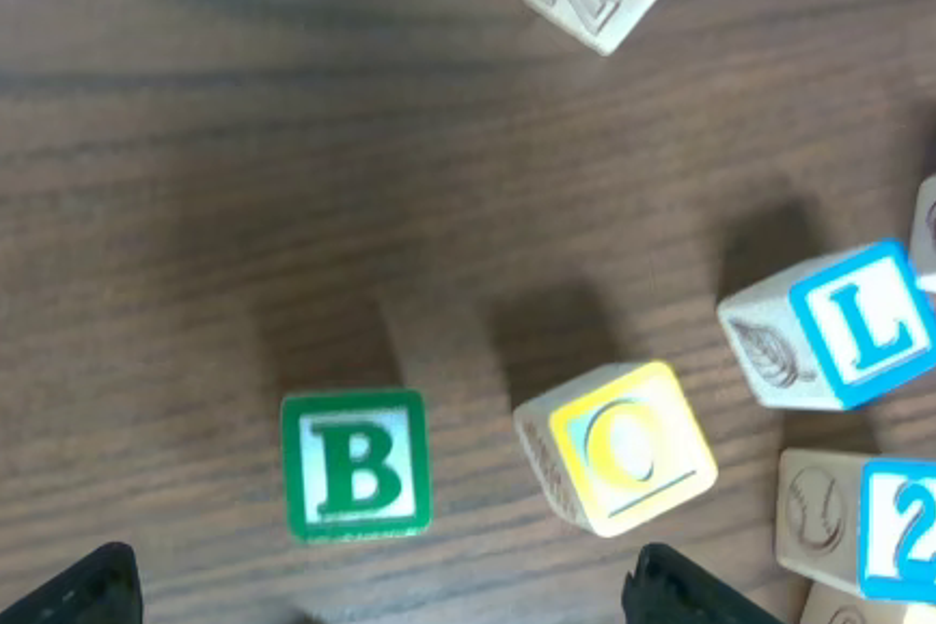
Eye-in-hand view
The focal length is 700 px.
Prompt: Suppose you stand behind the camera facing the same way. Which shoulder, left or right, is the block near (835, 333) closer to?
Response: Right

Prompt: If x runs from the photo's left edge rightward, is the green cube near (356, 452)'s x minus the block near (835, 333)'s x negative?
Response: Yes

